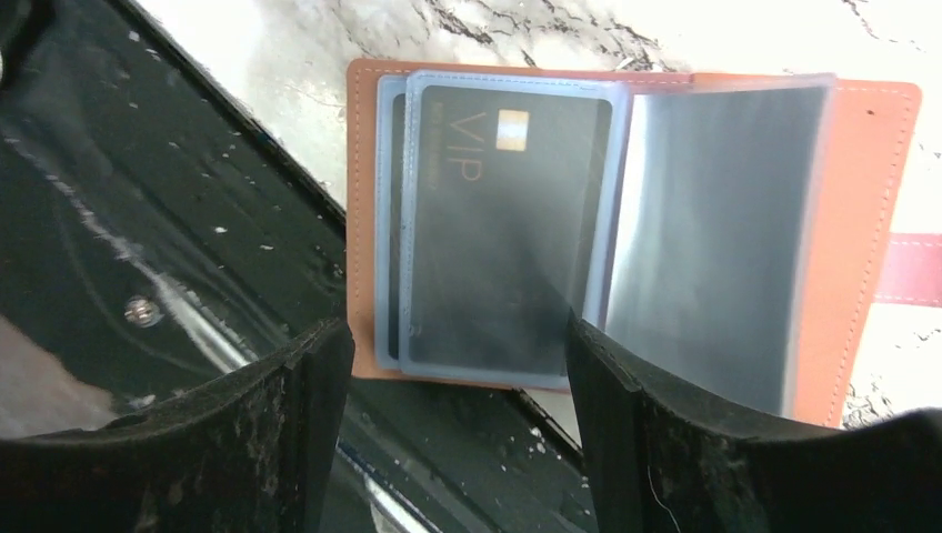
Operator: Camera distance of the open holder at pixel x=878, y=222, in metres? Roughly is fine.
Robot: 0.14 meters.
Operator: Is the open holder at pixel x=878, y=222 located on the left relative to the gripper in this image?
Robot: No.
